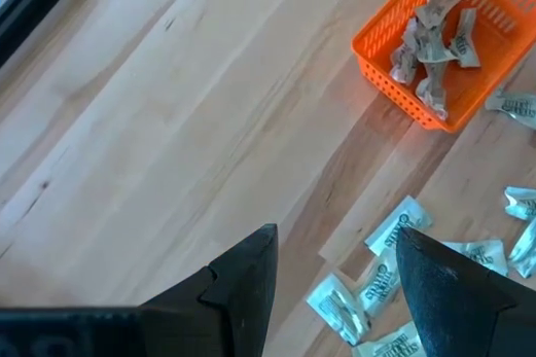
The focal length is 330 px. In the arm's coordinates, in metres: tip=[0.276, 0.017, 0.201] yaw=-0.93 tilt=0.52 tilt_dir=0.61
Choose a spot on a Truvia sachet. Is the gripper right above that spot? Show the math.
Truvia sachet: pixel (526, 106)
Going straight down, the gripper lands at: (319, 243)
Error right in the picture ≈ 0.202 m
Error up in the picture ≈ 0.130 m
Picture right, in the arm's axes = (cos(yaw), sin(yaw)) = (cos(-0.93), sin(-0.93)) = (0.598, -0.802)
Picture up, in the arm's axes = (-sin(yaw), cos(yaw)) = (0.802, 0.598)
Move = error right × picture right + error up × picture up = 0.202 × (0.598, -0.802) + 0.130 × (0.802, 0.598) = (0.225, -0.084) m
Goal = tip + move = (0.276, 0.017) + (0.225, -0.084) = (0.501, -0.067) m
Distance to move = √(0.225² + (-0.084)²) = 0.240 m
Lined up (within 0.02 m)? 0.240 ≥ 0.02, so no
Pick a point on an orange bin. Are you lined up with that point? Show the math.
Orange bin: pixel (513, 19)
Going straight down, the gripper lands at: (319, 243)
Error right in the picture ≈ 0.183 m
Error up in the picture ≈ 0.207 m
Picture right, in the arm's axes = (cos(yaw), sin(yaw)) = (cos(-0.93), sin(-0.93)) = (0.598, -0.802)
Picture up, in the arm's axes = (-sin(yaw), cos(yaw)) = (0.802, 0.598)
Move = error right × picture right + error up × picture up = 0.183 × (0.598, -0.802) + 0.207 × (0.802, 0.598) = (0.275, -0.023) m
Goal = tip + move = (0.276, 0.017) + (0.275, -0.023) = (0.551, -0.006) m
Distance to move = √(0.275² + (-0.023)²) = 0.276 m
Lined up (within 0.02 m)? 0.276 ≥ 0.02, so no
